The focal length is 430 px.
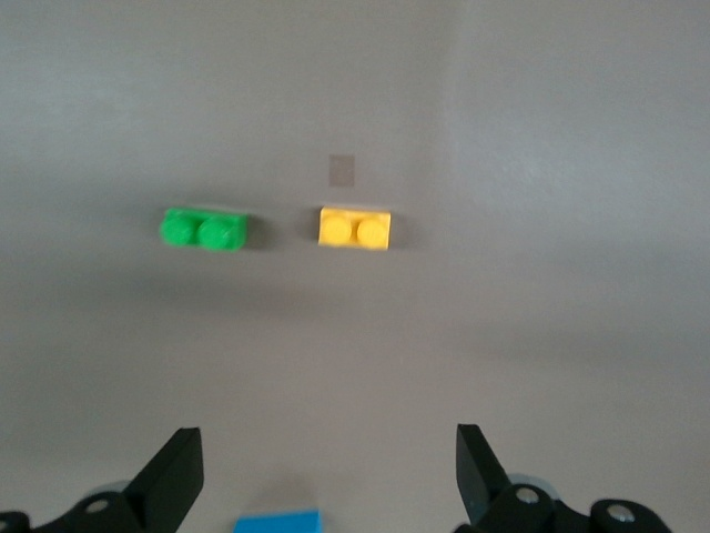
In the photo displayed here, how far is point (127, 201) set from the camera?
0.413 m

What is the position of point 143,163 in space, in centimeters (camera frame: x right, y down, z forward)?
(-20.4, -10.2, 40.6)

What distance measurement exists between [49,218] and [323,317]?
28.4cm

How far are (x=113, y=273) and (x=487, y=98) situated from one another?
401 mm

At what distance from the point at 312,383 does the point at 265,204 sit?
192 millimetres

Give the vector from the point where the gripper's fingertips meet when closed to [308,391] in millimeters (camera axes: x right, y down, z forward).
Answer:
(-43, 66, 295)

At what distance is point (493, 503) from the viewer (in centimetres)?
10.7

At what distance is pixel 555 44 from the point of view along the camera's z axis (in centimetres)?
38.9

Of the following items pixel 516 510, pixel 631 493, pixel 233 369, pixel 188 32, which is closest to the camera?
pixel 516 510

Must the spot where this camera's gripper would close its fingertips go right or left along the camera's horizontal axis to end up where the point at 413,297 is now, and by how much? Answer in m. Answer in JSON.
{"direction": "right", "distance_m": 0.066}

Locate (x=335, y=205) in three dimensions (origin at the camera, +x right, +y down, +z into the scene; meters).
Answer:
(-0.022, -0.063, 0.419)

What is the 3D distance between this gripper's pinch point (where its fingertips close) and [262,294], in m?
0.287

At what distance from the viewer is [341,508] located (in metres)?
0.491

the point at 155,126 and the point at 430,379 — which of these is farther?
the point at 430,379

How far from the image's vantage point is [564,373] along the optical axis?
1.500 ft

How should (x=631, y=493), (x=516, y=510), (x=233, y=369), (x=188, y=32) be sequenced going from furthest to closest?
(x=631, y=493), (x=233, y=369), (x=188, y=32), (x=516, y=510)

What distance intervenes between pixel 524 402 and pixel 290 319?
0.268m

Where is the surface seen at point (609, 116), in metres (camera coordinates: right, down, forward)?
(0.237, -0.147, 0.403)

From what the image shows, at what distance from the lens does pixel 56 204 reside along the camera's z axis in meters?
0.412

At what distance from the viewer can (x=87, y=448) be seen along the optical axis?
1.538 feet

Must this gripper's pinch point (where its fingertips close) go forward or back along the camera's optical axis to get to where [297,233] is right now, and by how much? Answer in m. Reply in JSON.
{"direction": "forward", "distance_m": 0.259}

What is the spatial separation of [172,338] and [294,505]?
0.237 metres

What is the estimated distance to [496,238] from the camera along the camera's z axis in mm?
427

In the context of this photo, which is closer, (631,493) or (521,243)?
(521,243)

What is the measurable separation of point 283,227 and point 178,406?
22.7 cm

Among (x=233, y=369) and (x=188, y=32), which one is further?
(x=233, y=369)

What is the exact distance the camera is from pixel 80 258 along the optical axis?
0.424 meters
